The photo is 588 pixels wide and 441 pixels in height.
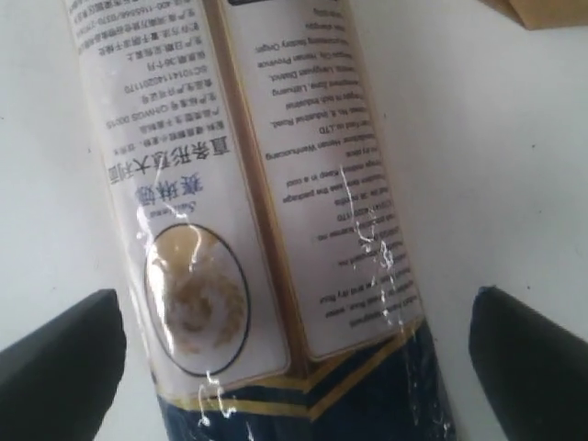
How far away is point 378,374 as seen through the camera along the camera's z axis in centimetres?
13.9

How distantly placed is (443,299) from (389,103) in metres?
0.075

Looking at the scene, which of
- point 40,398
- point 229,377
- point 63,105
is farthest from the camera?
point 63,105

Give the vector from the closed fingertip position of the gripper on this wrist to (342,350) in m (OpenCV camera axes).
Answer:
(0.013, 0.013, 0.017)

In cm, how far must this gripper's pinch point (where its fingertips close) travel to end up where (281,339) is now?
1.7

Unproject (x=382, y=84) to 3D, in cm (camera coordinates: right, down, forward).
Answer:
(3.3, -4.3, 16.8)

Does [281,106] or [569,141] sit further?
[569,141]

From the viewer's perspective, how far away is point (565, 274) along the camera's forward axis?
170 millimetres

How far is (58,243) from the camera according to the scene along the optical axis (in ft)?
0.499

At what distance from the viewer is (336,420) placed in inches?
5.37

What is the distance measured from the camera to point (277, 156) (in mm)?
135

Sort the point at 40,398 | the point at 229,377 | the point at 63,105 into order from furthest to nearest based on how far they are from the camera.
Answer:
the point at 63,105 > the point at 229,377 > the point at 40,398

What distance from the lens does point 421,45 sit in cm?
17.0

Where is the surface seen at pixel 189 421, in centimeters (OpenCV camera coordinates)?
(-3.1, 6.6, 13.6)

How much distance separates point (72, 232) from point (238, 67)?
0.079 meters

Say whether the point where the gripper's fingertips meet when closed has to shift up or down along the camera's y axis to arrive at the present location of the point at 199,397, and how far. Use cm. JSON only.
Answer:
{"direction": "down", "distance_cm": 2.6}

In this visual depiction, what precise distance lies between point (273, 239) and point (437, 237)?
0.222 ft

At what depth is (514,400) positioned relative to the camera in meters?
0.100

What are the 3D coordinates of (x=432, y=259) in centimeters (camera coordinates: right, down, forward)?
(5.1, 2.2, 16.6)

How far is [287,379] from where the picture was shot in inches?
5.25

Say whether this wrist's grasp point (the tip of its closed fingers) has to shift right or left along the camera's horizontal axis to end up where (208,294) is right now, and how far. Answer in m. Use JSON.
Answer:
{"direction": "left", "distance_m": 0.027}

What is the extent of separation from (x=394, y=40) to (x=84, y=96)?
0.369ft

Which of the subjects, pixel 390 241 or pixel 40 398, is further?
pixel 390 241

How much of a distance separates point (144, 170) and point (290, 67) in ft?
0.176

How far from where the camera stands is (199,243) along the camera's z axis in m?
0.133
